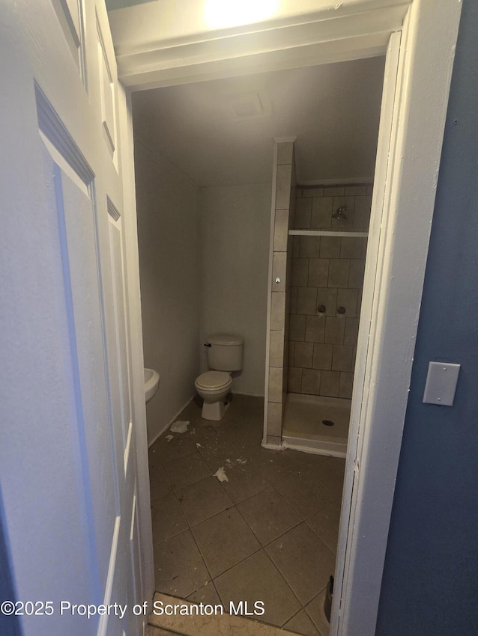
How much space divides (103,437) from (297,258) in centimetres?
260

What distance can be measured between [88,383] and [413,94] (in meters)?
0.92

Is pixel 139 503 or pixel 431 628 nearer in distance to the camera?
pixel 431 628

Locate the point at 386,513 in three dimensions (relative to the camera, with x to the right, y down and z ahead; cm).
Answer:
(42, 56, 75)

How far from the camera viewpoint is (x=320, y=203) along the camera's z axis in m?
2.70

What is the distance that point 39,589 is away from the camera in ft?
0.86

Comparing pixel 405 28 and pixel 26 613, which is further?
pixel 405 28

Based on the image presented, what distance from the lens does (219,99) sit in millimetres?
1435

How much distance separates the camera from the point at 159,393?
231 cm

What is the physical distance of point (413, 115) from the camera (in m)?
0.61

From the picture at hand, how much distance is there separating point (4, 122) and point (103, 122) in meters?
0.47

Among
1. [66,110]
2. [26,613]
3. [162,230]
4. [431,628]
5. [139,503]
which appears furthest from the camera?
[162,230]

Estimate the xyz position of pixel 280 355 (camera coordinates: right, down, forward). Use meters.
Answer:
(0.34, 0.31, 2.15)

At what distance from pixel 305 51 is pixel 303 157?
163 cm

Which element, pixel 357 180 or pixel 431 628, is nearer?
pixel 431 628

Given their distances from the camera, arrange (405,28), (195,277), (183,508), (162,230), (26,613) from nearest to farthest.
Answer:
(26,613) < (405,28) < (183,508) < (162,230) < (195,277)

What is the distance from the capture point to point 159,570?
129cm

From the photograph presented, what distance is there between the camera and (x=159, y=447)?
2180 mm

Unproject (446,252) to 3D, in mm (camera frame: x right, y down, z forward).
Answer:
(506, -159, 643)

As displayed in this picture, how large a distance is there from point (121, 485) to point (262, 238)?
258 centimetres

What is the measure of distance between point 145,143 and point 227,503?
2.53m

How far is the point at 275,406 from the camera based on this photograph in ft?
7.23

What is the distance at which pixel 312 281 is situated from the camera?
9.18ft
